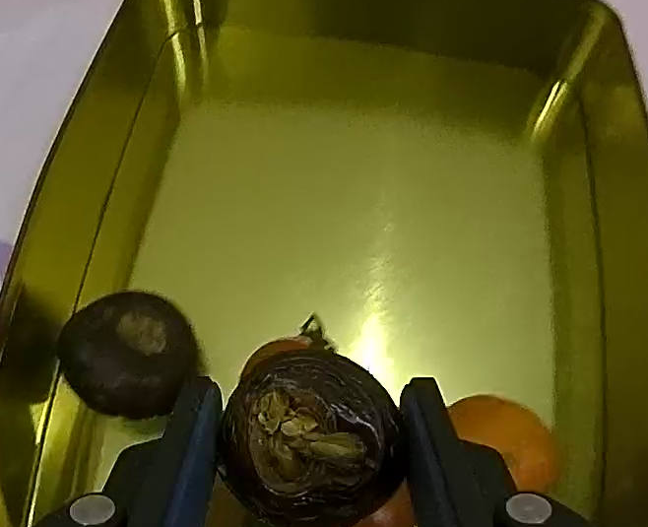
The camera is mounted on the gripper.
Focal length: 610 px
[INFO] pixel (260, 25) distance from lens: 9.0 inches
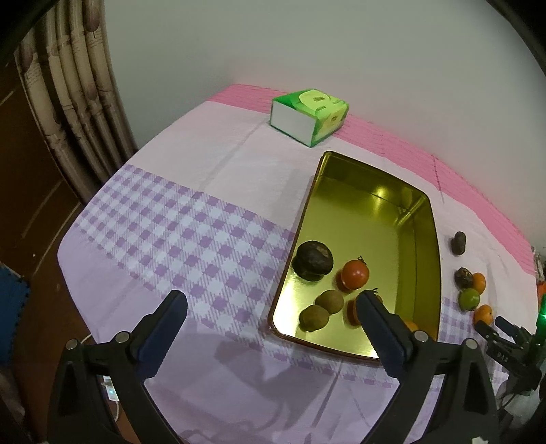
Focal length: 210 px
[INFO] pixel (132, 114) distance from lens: 28.0 inches
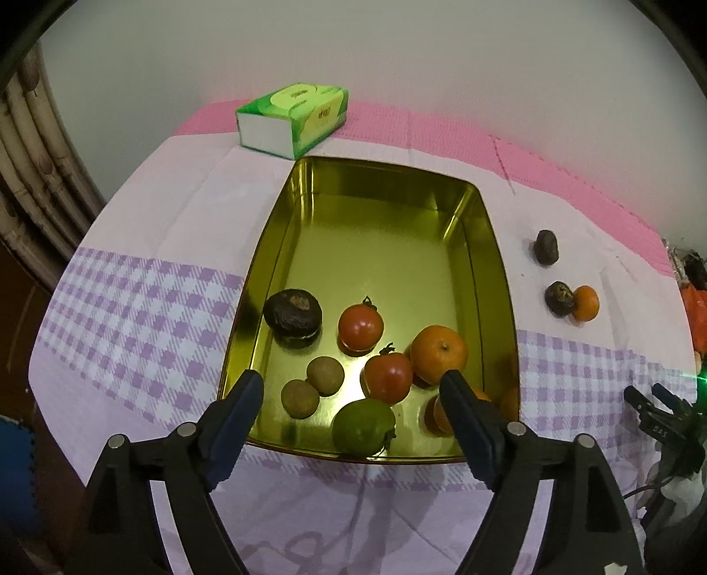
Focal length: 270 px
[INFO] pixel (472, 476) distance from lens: 6.0 inches
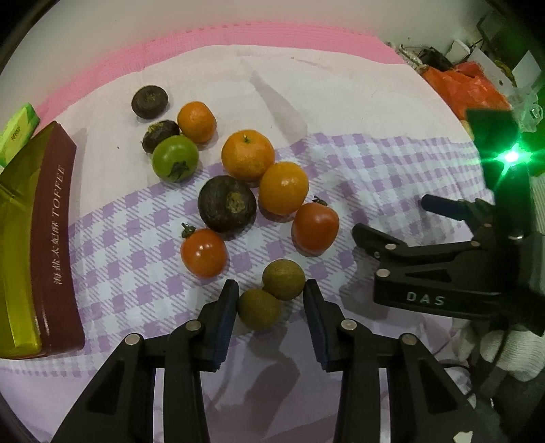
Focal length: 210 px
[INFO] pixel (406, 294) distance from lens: 3.3 inches
